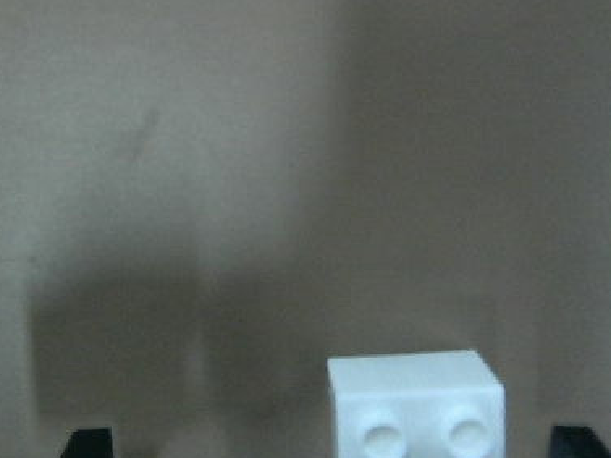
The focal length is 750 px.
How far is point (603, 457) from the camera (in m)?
0.130
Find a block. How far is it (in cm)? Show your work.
Position in the image: (419, 416)
Opposite edges: (336, 455), (503, 445)
Apparent span = sqrt((503 - 336)^2 + (455 - 445)^2) = 167 px
Real span ≈ 3.2 cm
Depth = focal length * real span / apparent span = 750 * 3.2 / 167 = 14.4 cm
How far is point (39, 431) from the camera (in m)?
0.167
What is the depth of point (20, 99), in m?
0.158
